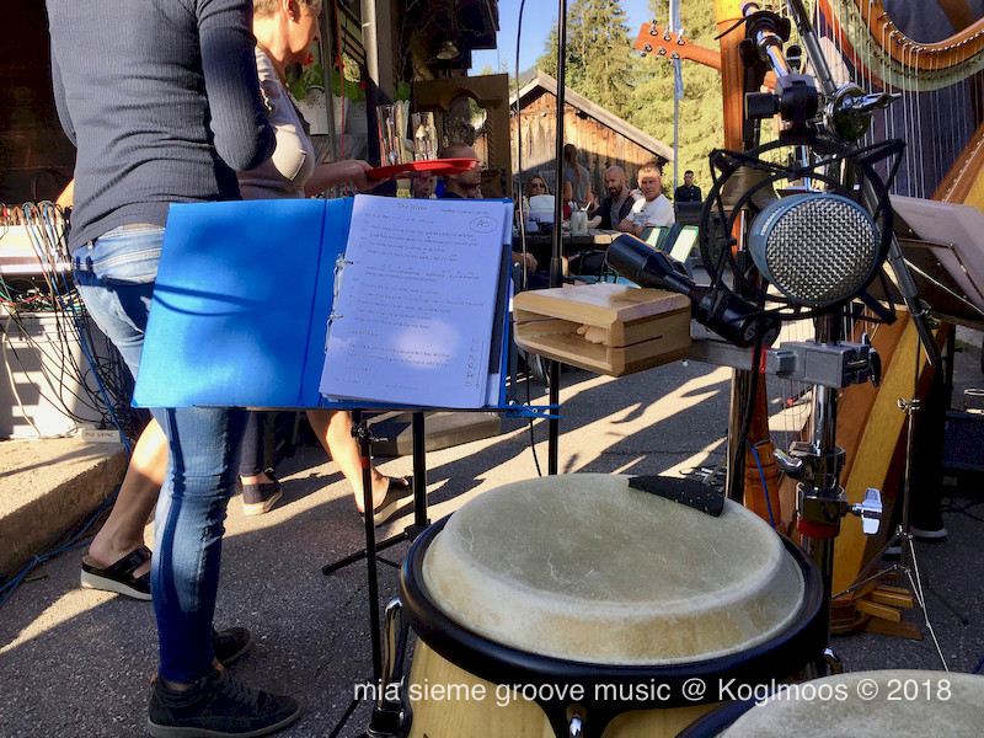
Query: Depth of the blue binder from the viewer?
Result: 1.40 m
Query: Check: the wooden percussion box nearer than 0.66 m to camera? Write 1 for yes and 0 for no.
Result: 0
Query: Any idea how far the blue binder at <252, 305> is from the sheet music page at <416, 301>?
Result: 0.25 m
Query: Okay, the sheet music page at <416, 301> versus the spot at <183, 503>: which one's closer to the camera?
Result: the sheet music page at <416, 301>
